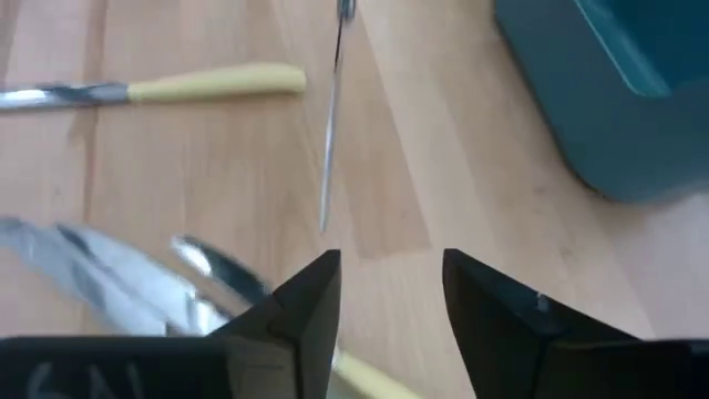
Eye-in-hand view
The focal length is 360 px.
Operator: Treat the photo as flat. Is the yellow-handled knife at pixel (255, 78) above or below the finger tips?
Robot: above
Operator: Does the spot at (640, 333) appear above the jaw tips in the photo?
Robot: no
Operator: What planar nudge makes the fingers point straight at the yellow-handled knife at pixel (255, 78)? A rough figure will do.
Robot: 0.08 m left, 0.05 m up
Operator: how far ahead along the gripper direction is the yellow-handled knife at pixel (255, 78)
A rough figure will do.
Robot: 0.15 m
